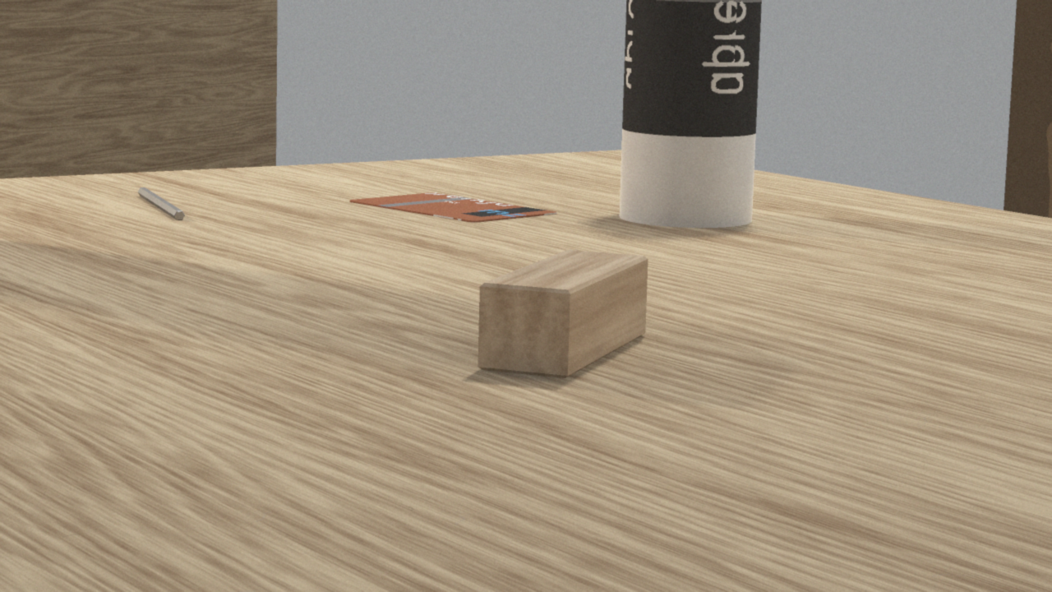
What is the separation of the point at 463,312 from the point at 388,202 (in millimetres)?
283

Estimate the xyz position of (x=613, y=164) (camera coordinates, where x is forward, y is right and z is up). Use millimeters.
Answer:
(1233, 48, 72)

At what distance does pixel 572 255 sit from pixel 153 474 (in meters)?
0.220

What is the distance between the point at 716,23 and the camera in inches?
38.38

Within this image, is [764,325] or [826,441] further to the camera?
[764,325]

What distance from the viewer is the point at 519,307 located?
65.9 cm

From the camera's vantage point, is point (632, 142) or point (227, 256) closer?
point (227, 256)

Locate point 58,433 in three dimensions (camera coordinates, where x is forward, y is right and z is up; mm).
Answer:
(573, -119, -35)

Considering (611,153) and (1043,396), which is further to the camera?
(611,153)

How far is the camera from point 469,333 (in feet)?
2.380

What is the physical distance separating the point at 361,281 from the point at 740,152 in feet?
0.783

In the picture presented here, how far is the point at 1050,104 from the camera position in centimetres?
401.5

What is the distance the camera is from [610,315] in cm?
69.1

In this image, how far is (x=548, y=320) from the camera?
0.657m

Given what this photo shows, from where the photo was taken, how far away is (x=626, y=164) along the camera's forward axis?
1.004m

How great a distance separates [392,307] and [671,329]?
0.320ft

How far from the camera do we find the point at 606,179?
1.162 meters
